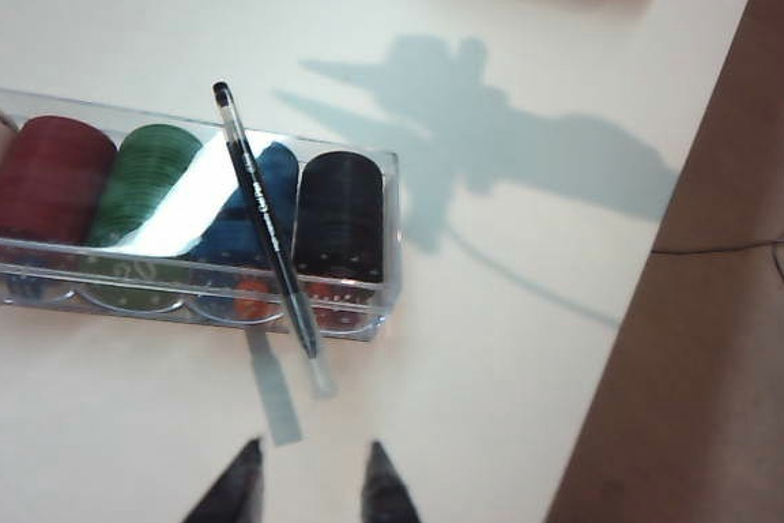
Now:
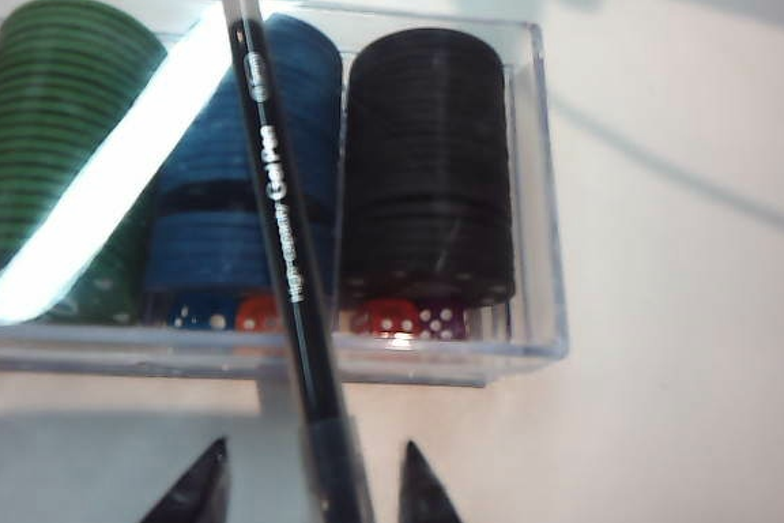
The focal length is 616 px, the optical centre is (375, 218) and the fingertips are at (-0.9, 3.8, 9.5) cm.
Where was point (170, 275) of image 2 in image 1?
[215, 245]
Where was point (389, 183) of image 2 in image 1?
[320, 216]
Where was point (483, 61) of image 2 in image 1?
[368, 167]
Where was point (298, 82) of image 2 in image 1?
[277, 169]
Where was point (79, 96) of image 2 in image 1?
[173, 168]
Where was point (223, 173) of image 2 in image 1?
[240, 203]
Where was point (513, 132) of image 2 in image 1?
[385, 201]
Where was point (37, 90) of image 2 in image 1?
[153, 163]
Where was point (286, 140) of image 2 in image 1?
[265, 190]
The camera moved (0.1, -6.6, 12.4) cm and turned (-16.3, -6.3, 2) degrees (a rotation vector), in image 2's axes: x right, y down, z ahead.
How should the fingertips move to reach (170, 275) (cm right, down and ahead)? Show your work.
Match in image 1: (215, 245)
Lens distortion: small
With the camera's turn undone = (215, 245) rotated by (16.3, 6.3, -2) degrees = (281, 73)
Disparity in y = 73 − 275 = -202 px
Pixels from centre = 73 − 218 = -145 px
Depth = (focal length × move down − pixels from centre × move ahead) ÷ disparity = (616 × (-6.6) − (-145) × 12.4) ÷ (-202) = (-4065.6 − (-1798)) ÷ (-202) = -2267.6 ÷ (-202) = 11.2 cm
Right of the camera = (x − centre x) × depth ÷ focal length = (170 − 375) × 11.2 ÷ 616 = -3.7 cm
Down from the camera = (y − centre y) × depth ÷ focal length = (275 − 218) × 11.2 ÷ 616 = 1.0 cm
Offset = (right, down, depth) − fingertips = (-3.7, 1.0, 11.2) − (-0.9, 3.8, 9.5) = (-2.8, -2.8, 1.7) cm
Would the fingertips close on that exact spot? no
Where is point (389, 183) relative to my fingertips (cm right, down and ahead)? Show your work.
Match in image 1: (320, 216)
Lens distortion: small
With the camera's turn undone = (320, 216) rotated by (16.3, 6.3, -2) degrees = (384, 37)
Disparity in y = 37 − 183 = -146 px
Pixels from centre = 37 − 218 = -181 px
Depth = (focal length × move down − pixels from centre × move ahead) ÷ disparity = (616 × (-6.6) − (-181) × 12.4) ÷ (-146) = (-4065.6 − (-2244.4)) ÷ (-146) = -1821.2 ÷ (-146) = 12.5 cm
Right of the camera = (x − centre x) × depth ÷ focal length = (389 − 375) × 12.5 ÷ 616 = 0.3 cm
Down from the camera = (y − centre y) × depth ÷ focal length = (183 − 218) × 12.5 ÷ 616 = -0.7 cm
Offset = (right, down, depth) − fingertips = (0.3, -0.7, 12.5) − (-0.9, 3.8, 9.5) = (1.2, -4.5, 3.0) cm
Would the fingertips close on that exact spot? no
